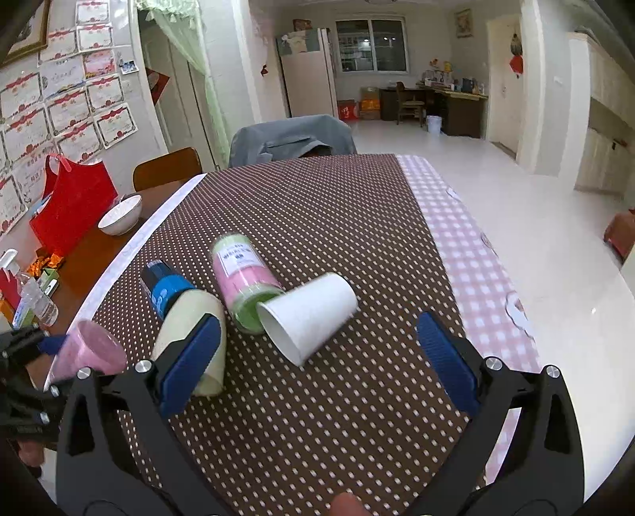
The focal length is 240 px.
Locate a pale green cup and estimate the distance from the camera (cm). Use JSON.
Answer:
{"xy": [188, 313], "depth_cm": 22.1}

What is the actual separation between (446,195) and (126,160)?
1.514 meters

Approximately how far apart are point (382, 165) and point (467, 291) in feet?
1.360

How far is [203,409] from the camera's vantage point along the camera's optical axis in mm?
196

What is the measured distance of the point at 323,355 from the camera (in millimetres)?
242

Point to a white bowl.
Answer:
(119, 216)

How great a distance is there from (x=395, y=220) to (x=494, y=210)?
1.729 meters

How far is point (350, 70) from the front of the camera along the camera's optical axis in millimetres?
3853

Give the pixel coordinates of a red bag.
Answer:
[71, 206]

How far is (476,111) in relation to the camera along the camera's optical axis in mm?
2800

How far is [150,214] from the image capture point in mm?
590

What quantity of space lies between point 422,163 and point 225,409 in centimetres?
66.9

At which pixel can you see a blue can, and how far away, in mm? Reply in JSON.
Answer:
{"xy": [162, 288], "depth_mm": 256}

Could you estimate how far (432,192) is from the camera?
467mm

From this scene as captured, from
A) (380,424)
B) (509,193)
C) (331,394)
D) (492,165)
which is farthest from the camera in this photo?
(492,165)

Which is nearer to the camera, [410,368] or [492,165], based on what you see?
[410,368]

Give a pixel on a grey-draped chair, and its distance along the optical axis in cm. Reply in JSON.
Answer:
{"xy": [289, 139], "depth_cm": 89.9}

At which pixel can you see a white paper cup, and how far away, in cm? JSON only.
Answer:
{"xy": [309, 314], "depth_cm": 21.6}

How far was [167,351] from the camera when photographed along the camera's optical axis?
0.242ft

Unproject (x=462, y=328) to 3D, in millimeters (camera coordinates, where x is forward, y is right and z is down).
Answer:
(232, 163, 94)

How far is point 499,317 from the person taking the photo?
0.230m

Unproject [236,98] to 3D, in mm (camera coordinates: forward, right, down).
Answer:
(1934, -784, -1396)

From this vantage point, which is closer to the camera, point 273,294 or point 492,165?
point 273,294
